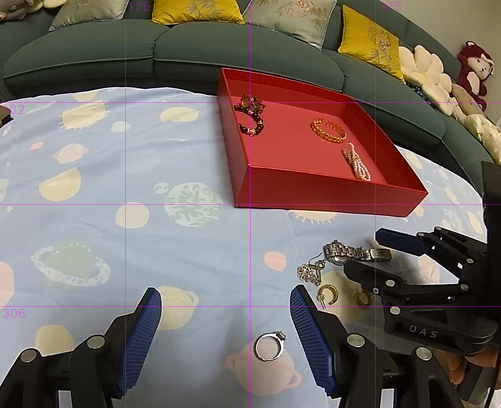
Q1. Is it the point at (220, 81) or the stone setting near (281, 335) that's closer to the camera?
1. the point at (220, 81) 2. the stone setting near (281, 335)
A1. 2.

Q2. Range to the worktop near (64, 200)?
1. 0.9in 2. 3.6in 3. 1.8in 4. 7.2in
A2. 4.

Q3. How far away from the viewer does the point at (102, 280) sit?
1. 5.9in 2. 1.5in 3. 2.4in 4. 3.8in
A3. 1.

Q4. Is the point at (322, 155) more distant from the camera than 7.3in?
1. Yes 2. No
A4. 1.

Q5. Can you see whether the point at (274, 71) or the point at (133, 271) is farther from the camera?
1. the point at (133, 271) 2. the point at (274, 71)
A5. 2.

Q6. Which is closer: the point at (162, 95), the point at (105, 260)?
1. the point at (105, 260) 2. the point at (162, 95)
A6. 1.

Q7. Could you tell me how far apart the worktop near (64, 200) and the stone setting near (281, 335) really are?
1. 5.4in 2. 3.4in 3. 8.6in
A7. 3.

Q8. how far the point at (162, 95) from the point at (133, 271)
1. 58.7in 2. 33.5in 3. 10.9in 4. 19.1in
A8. 3.

